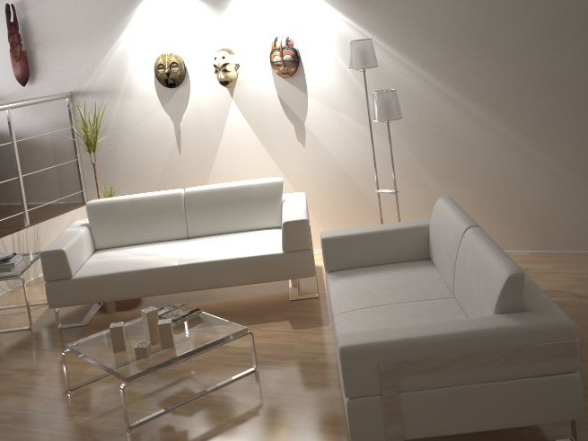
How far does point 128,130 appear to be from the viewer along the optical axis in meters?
6.94

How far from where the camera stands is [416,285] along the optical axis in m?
4.17

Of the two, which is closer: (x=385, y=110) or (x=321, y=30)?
(x=385, y=110)

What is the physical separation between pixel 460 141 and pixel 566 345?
9.47 feet

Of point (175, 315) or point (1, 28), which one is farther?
point (1, 28)

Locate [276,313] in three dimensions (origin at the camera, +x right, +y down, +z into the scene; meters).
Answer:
(-0.11, 0.59, 5.18)

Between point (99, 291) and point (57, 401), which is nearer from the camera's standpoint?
point (57, 401)

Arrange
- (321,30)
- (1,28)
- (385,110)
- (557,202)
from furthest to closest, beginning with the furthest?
(1,28) → (321,30) → (557,202) → (385,110)

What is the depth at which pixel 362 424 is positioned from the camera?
312 centimetres

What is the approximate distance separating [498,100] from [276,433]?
2.99m

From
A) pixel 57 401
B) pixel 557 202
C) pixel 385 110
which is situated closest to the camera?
pixel 57 401

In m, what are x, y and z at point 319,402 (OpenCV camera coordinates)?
(0.12, 0.87, 3.93)

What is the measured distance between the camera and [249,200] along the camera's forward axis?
5731 mm

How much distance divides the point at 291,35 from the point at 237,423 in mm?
3270

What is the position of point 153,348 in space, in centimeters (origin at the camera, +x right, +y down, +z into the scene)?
(-73, 66, 418)

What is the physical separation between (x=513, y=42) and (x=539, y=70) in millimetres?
261

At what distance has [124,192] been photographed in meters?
7.14

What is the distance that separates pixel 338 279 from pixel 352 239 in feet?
0.94

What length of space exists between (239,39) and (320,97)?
834 millimetres

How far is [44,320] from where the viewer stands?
18.5 feet

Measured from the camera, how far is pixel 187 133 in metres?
6.69

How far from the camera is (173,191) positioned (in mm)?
5781

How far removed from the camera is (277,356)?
14.9 feet
